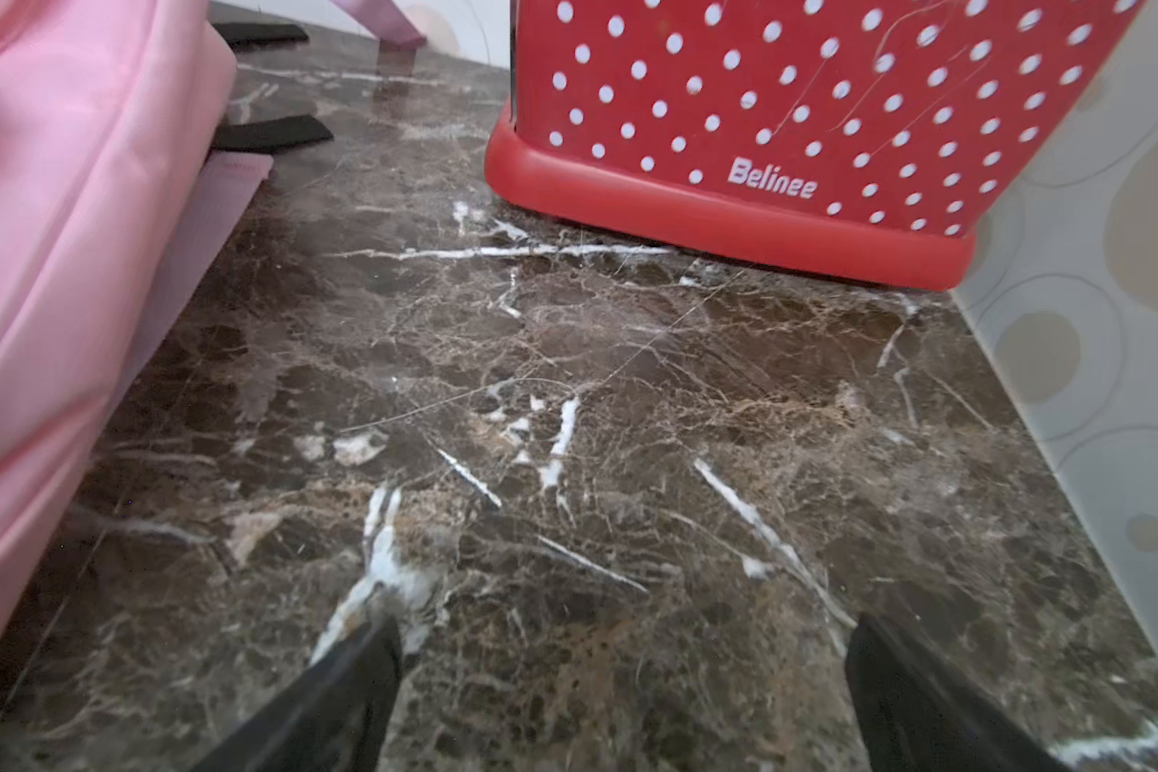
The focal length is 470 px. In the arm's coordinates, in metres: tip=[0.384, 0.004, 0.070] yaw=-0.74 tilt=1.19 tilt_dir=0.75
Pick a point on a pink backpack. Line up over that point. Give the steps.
Pink backpack: at (94, 206)
Where the gripper would land: (587, 696)
Error right in the picture ≈ -0.145 m
Error up in the picture ≈ 0.088 m
Picture right, in the arm's axes = (cos(yaw), sin(yaw)) = (cos(-0.74), sin(-0.74)) = (0.738, -0.674)
Picture up, in the arm's axes = (-sin(yaw), cos(yaw)) = (0.674, 0.738)
Move = error right * picture right + error up * picture up = -0.145 * (0.738, -0.674) + 0.088 * (0.674, 0.738) = (-0.048, 0.163) m
Target = tip + move = (0.384, 0.004) + (-0.048, 0.163) = (0.336, 0.167) m
Distance to move = sqrt((-0.048)^2 + 0.163^2) = 0.170 m
Lined up before moving (within 0.02 m)? 0.170 >= 0.02, so no
